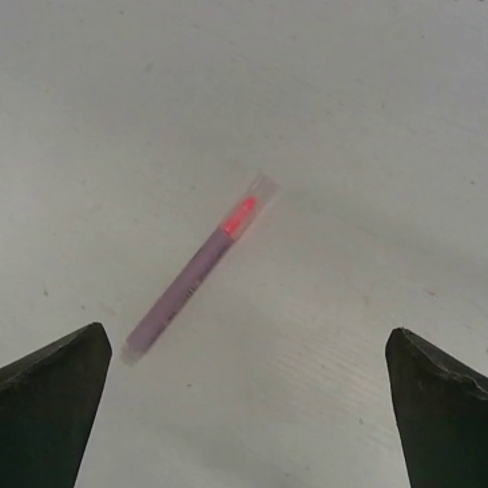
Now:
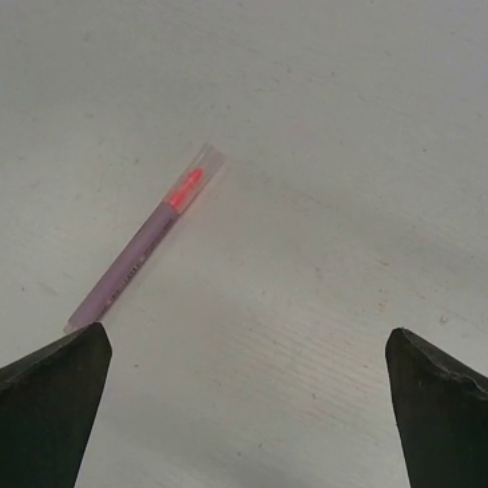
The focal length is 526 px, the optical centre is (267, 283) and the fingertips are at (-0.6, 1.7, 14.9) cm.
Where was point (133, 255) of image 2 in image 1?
[189, 279]
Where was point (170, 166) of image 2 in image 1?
[225, 193]
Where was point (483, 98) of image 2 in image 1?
out of view
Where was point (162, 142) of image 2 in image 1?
[218, 170]
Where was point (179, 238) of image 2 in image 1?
[233, 263]
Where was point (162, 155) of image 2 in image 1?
[217, 183]
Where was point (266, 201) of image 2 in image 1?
[317, 229]
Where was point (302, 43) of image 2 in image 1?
[353, 76]
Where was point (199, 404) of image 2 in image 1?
[249, 425]
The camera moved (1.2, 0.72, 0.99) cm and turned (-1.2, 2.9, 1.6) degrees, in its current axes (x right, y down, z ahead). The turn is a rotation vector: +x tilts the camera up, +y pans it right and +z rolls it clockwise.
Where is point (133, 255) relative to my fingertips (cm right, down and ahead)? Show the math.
Same point in image 1: (189, 279)
Lens distortion: small
Without the rotation = (189, 279) rotated by (1.2, -2.9, -1.6) degrees = (161, 270)
Parallax in x = 161 - 133 = 28 px
Pixels from centre = 161 - 267 = -106 px
Depth = (focal length * move right - pixels from centre * move ahead) / parallax = (526 * 1.2 - (-106) * 0.99) / 28 = (631.2 - (-104.94)) / 28 = 736.14 / 28 = 26.3 cm
Right of the camera = (x - centre x) * depth / focal length = (133 - 267) * 26.3 / 526 = -6.7 cm
Down from the camera = (y - centre y) * depth / focal length = (255 - 283) * 26.3 / 526 = -1.4 cm
From the fingertips = (right, down, depth) - fingertips = (-6.7, -1.4, 26.3) - (-0.6, 1.7, 14.9) = (-6.1, -3.1, 11.4) cm
Between the fingers? no
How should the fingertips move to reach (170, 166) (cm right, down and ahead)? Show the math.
Same point in image 1: (225, 193)
Lens distortion: small
Without the rotation = (225, 193) rotated by (1.2, -2.9, -1.6) degrees = (195, 183)
Parallax in x = 195 - 170 = 25 px
Pixels from centre = 195 - 267 = -72 px
Depth = (focal length * move right - pixels from centre * move ahead) / parallax = (526 * 1.2 - (-72) * 0.99) / 25 = (631.2 - (-71.28)) / 25 = 702.48 / 25 = 28.1 cm
Right of the camera = (x - centre x) * depth / focal length = (170 - 267) * 28.1 / 526 = -5.2 cm
Down from the camera = (y - centre y) * depth / focal length = (166 - 283) * 28.1 / 526 = -6.3 cm
From the fingertips = (right, down, depth) - fingertips = (-5.2, -6.3, 28.1) - (-0.6, 1.7, 14.9) = (-4.6, -8.0, 13.2) cm
Between the fingers? no
